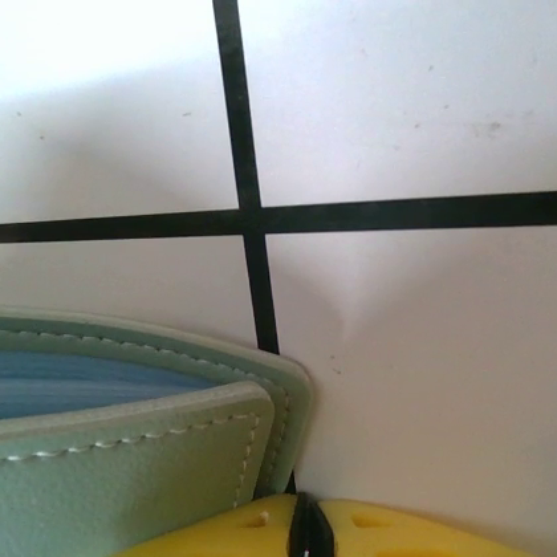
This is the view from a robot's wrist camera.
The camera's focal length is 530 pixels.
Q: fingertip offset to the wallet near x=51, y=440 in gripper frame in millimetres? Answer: 30 to the left, 34 up, 21 back
